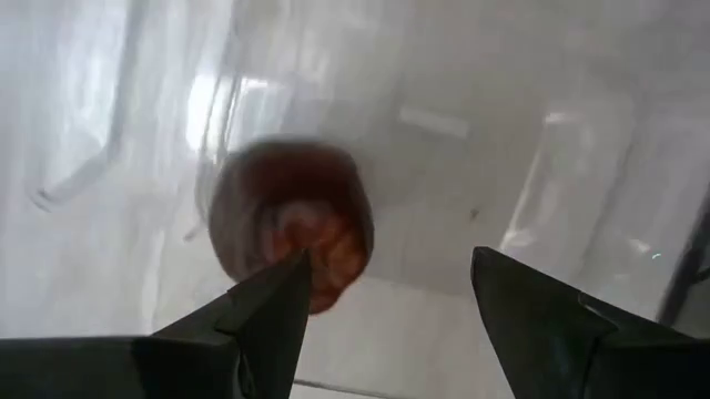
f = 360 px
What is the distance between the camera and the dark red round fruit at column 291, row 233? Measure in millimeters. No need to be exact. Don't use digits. one hundred thirty-two millimetres
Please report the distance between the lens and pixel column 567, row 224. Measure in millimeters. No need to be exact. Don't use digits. two hundred seventeen millimetres
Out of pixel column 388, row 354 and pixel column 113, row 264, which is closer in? pixel column 113, row 264
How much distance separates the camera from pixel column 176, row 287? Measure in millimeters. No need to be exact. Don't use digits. one hundred ninety-four millimetres
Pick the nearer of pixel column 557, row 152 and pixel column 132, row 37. pixel column 132, row 37
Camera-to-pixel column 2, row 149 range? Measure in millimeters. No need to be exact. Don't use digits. one hundred sixty-nine millimetres
